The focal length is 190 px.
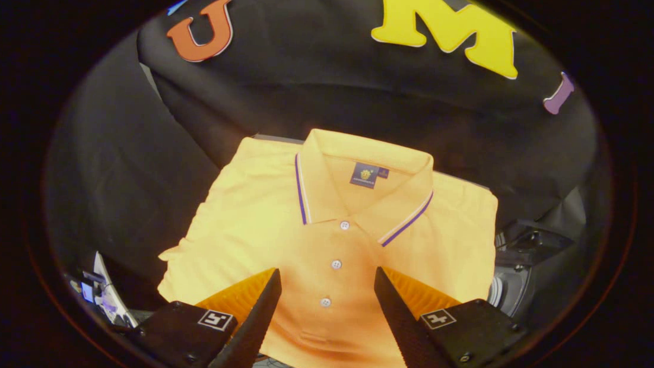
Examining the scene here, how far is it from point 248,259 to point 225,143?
34.42 inches

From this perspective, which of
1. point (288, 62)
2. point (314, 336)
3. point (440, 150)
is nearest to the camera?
point (314, 336)

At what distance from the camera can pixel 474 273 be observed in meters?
0.124

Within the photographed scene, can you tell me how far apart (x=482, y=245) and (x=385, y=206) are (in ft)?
0.402

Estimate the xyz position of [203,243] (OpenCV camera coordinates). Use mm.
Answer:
(-134, 70, 166)

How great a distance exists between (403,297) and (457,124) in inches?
23.53

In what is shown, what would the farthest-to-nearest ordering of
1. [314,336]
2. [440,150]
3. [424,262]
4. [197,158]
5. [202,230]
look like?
1. [197,158]
2. [440,150]
3. [202,230]
4. [424,262]
5. [314,336]

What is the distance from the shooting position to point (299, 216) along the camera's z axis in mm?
175

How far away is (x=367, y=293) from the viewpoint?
12.8cm

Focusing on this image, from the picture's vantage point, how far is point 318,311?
0.122 m

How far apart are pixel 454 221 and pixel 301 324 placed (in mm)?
181

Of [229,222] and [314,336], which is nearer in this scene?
[314,336]

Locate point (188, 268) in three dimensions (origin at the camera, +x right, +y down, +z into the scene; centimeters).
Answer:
(-15.4, 10.2, 14.8)

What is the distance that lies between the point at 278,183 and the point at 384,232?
0.397 ft

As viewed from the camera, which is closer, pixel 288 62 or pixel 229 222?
pixel 229 222

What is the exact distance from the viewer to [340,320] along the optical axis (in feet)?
0.378

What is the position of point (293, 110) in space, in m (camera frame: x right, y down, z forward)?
(-0.112, -0.286, 0.592)

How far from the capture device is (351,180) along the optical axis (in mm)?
190

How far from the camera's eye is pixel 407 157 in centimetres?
19.9

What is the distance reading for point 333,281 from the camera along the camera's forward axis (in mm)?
137

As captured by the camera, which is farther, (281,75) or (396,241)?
(281,75)

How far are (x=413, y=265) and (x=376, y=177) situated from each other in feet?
0.339

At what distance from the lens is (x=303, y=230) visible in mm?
167
